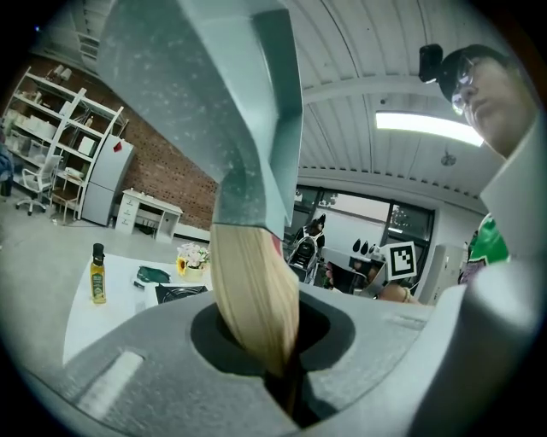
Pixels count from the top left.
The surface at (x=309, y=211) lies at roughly 133.2 in from the camera.
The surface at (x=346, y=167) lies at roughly 98.9 in from the camera.
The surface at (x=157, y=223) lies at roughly 96.1 in from the camera.
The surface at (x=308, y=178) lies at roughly 126.7 in from the camera.
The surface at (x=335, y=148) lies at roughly 82.7 in from the camera.
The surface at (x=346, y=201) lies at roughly 113.8 in from the camera.
